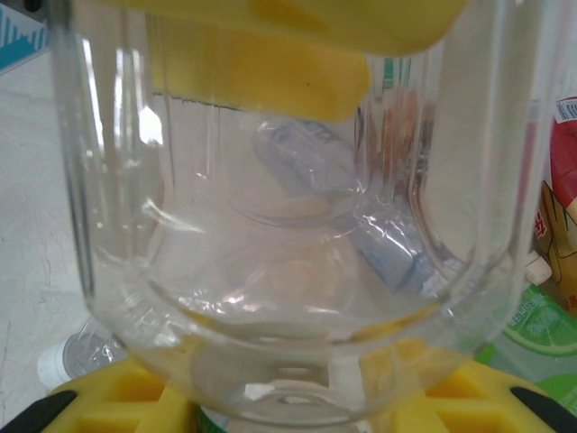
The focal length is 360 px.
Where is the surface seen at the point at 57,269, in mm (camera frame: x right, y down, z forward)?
(-191, 43, 296)

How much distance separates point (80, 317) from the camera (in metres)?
0.272

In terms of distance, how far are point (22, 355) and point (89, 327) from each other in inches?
2.06

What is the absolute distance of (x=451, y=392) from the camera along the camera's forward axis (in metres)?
0.071

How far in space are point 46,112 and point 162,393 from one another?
1.453 ft

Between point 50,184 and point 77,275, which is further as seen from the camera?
point 50,184

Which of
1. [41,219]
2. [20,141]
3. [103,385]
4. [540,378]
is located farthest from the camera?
[20,141]

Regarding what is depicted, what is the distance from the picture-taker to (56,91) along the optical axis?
1.342 ft

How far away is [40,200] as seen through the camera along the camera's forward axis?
0.335 metres

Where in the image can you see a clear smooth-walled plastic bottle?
[288,271]

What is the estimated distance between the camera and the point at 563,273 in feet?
0.682

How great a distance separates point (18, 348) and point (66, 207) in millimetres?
125

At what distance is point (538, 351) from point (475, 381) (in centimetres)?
14.3

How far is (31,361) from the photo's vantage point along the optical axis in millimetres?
261

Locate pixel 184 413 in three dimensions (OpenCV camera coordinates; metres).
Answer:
(-0.018, 0.034, 0.062)

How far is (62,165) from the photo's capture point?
1.160ft

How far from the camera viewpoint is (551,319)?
17.9 centimetres

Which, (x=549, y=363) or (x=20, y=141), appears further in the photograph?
(x=20, y=141)
